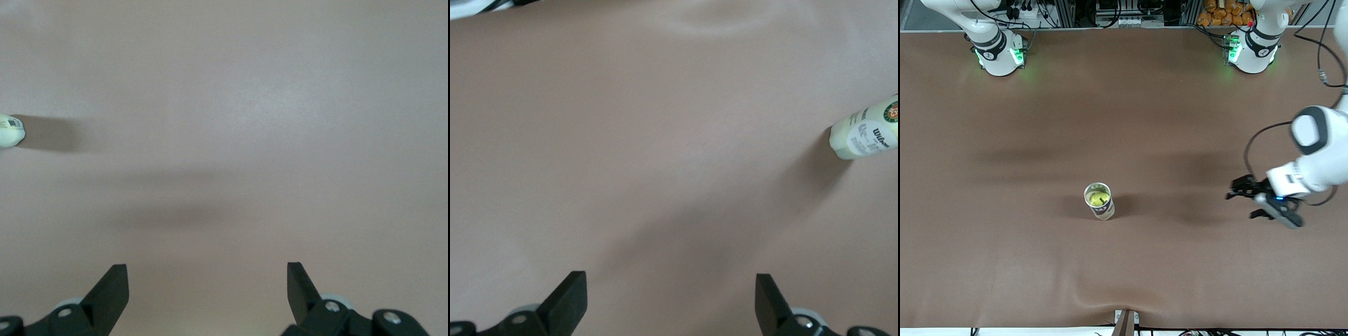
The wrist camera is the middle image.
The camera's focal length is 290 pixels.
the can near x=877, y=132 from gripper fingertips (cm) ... 39.1
